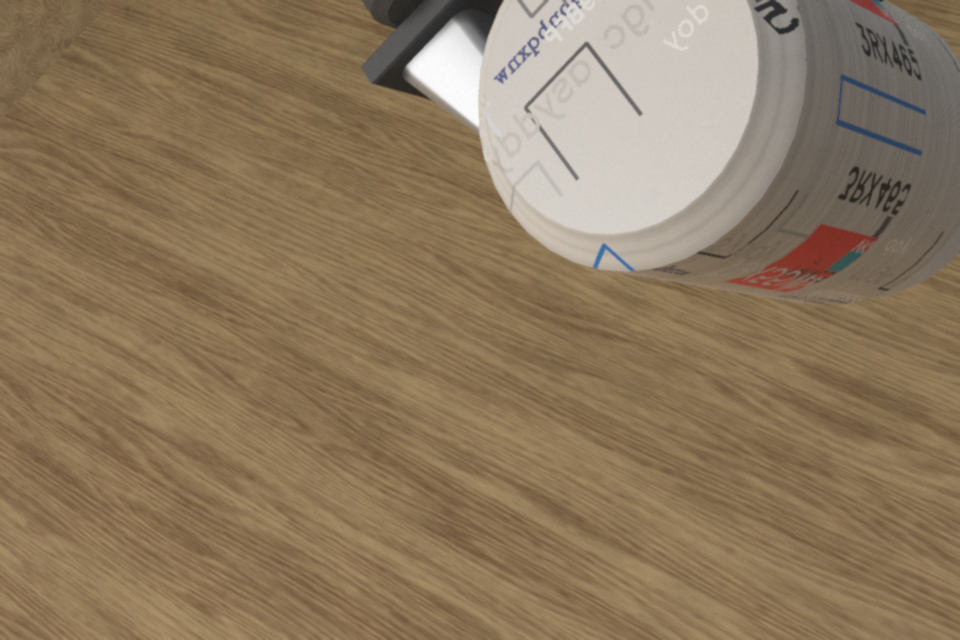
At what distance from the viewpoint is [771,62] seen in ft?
0.999

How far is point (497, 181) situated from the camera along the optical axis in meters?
0.337

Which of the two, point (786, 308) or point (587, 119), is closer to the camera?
point (587, 119)

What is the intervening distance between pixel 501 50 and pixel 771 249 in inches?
2.40

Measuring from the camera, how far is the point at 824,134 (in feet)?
1.034

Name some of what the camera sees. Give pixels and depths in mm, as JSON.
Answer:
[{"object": "jar", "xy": [729, 141], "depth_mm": 306}]

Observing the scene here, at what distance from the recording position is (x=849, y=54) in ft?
1.056

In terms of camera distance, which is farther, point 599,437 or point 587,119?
point 599,437

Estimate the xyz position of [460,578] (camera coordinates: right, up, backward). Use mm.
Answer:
(-15, -199, -1410)

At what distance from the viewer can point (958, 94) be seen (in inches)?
14.53

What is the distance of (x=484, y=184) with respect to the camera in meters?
1.649

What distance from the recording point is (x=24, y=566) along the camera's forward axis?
1584 millimetres

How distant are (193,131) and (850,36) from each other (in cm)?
156.6

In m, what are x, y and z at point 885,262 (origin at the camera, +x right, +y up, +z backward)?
(0.082, 0.012, -0.368)

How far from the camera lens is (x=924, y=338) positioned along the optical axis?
1382 mm

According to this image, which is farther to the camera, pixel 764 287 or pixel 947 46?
pixel 947 46

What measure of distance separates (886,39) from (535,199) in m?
0.074

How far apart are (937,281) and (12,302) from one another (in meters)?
0.898
